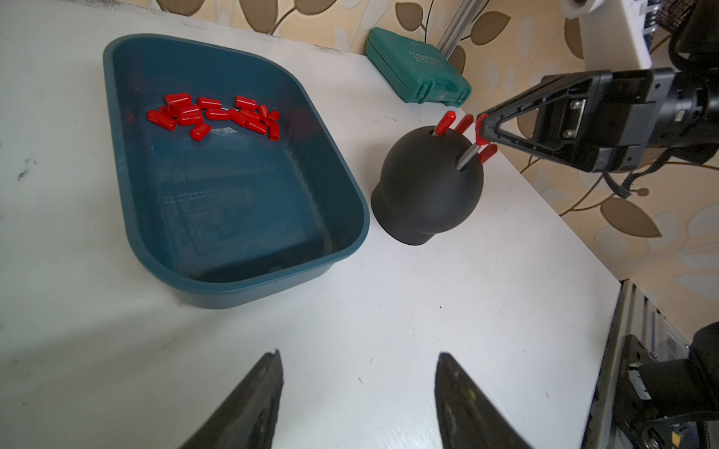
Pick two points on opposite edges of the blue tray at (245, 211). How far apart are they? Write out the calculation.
Physical size ≈ 16.9 cm
Opposite edges: (118, 180), (336, 147)
Size in the image = √((336 - 118)² + (180 - 147)²) = 220 px
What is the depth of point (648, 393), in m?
0.330
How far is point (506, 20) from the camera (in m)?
0.641
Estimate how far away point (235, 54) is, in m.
0.275
